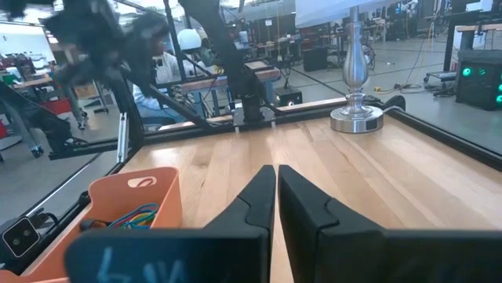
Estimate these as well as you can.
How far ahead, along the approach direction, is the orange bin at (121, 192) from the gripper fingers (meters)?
Approx. 0.255 meters.

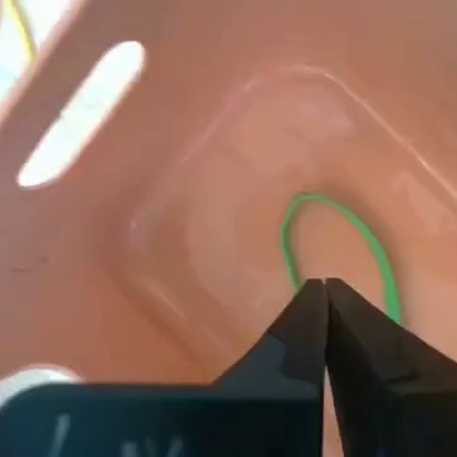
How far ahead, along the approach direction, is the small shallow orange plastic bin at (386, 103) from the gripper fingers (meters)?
Approx. 0.056 meters.

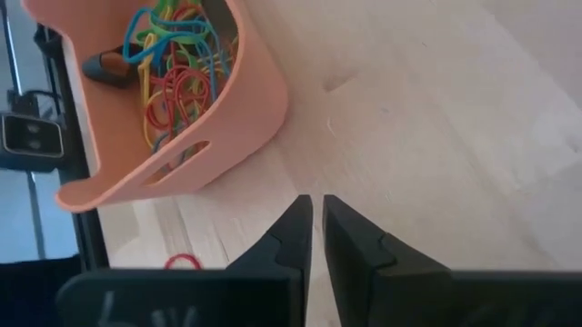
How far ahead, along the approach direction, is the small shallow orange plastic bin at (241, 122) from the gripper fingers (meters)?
Approx. 0.050 meters.

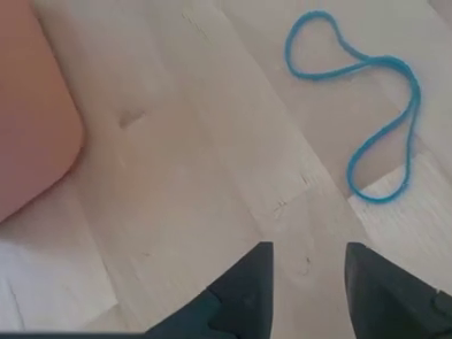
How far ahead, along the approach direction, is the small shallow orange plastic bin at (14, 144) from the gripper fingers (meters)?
Approx. 0.093 meters.

